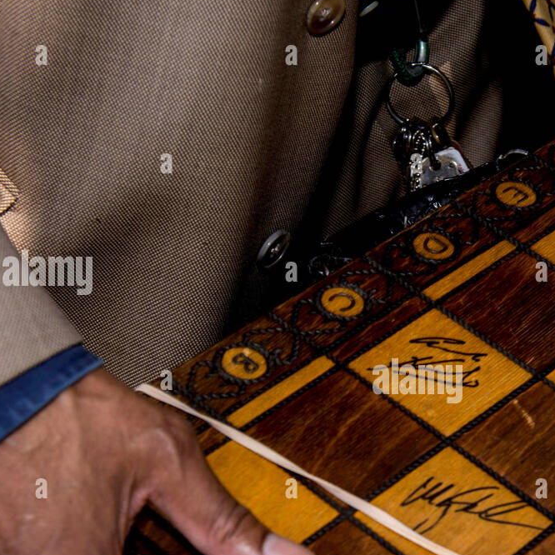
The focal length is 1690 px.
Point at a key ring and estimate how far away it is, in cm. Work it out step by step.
Position in the image: (427, 71)
Endpoints: (384, 102), (450, 84)
Apparent size = √((450 − 384)² + (102 − 84)²) = 68 px
Actual size ≈ 2.5 cm
Depth = focal length × actual size ÷ apparent size = 1690 × 2.5 ÷ 68 = 62.1 cm
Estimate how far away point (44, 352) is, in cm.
46.2
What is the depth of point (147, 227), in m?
0.551
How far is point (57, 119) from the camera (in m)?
0.523
